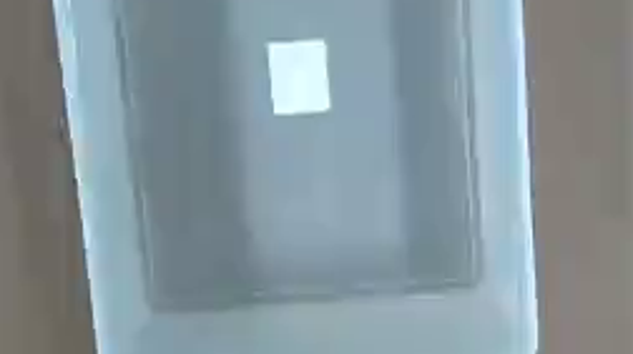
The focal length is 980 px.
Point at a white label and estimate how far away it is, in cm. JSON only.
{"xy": [297, 64], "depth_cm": 60.5}
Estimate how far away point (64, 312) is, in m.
0.633
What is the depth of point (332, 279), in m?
0.629
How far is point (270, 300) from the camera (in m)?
0.631
